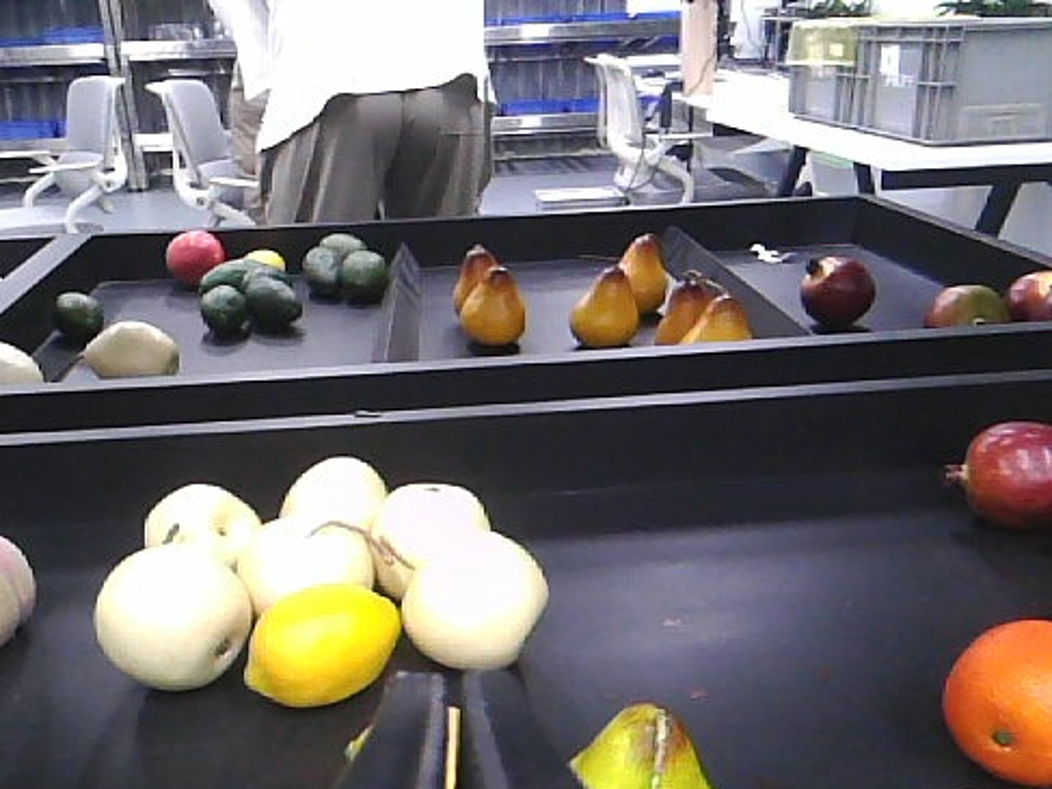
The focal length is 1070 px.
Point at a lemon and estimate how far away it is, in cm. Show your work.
Pixel: (322, 643)
Edges: (249, 645), (394, 645)
Size in pixels = 394 - 249 = 145 px
Real size: about 8.1 cm
Depth = focal length * real size / size in pixels = 1070 * 8.1 / 145 = 59.8 cm
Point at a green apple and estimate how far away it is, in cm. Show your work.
Pixel: (173, 610)
Edges: (119, 563), (224, 669)
Size in pixels = sqrt((224 - 119)^2 + (669 - 563)^2) = 149 px
Real size: about 8.5 cm
Depth = focal length * real size / size in pixels = 1070 * 8.5 / 149 = 61.0 cm
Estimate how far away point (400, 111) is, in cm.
194.3
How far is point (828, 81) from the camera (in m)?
2.543
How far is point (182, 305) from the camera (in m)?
1.449
